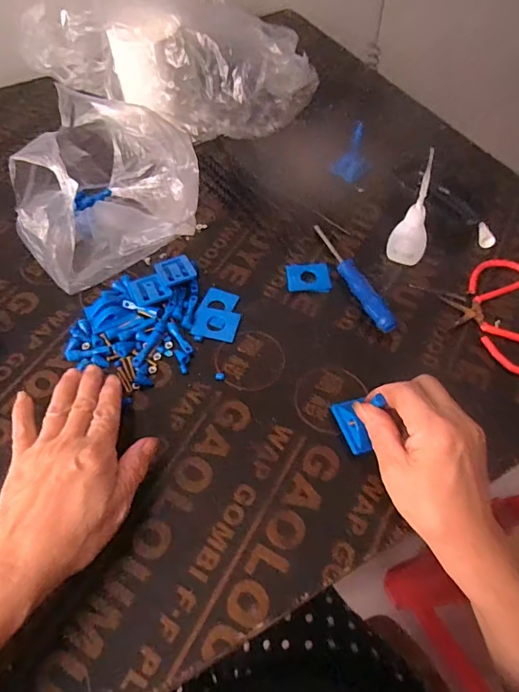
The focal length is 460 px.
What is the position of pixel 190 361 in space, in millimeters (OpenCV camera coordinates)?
(-63, 14, 417)

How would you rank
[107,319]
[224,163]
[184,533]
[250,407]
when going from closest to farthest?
[184,533] < [250,407] < [107,319] < [224,163]

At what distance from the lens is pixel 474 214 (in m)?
0.504

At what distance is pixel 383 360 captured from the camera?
41.6 cm

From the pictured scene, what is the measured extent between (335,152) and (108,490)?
478 mm

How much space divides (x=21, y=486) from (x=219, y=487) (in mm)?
138

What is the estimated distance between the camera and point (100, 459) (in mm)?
318

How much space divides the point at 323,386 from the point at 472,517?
152 mm

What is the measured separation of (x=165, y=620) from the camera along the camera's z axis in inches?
12.14

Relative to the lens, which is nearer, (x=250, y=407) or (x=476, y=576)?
(x=476, y=576)

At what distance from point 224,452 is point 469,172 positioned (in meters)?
0.428

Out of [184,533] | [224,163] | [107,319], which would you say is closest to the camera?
[184,533]

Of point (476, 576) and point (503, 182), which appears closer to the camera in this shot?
point (476, 576)

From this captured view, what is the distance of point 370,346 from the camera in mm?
424

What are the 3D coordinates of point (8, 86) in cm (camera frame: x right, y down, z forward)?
(-39.4, -40.7, 72.2)

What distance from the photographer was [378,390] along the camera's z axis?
34.7 cm

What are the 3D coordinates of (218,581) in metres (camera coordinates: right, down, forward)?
(-0.029, 0.164, 0.321)

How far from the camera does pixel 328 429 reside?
0.377m

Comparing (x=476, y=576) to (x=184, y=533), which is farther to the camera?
(x=184, y=533)

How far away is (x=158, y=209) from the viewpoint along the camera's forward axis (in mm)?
416

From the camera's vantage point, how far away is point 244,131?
598 mm

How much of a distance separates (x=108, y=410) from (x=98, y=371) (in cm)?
5.1

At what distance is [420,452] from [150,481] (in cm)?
20.2
